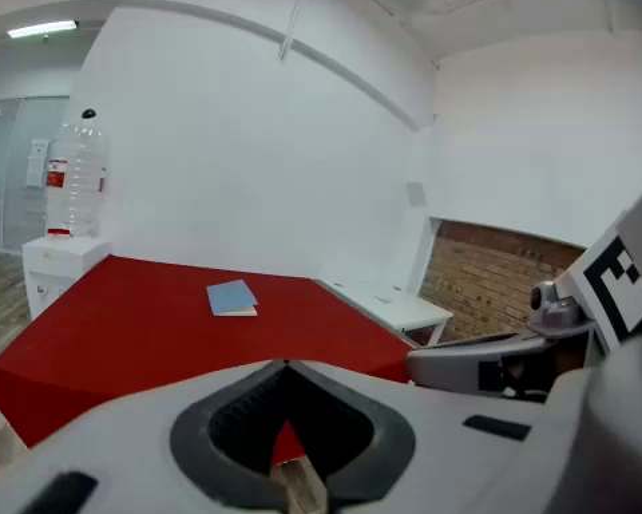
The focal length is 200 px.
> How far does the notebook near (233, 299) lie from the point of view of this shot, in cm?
65.7
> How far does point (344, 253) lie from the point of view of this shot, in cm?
146.5
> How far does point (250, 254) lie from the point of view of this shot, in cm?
108.6
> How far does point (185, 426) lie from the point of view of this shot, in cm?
3.9
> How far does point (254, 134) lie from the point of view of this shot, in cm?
94.3
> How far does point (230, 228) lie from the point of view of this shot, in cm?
99.0
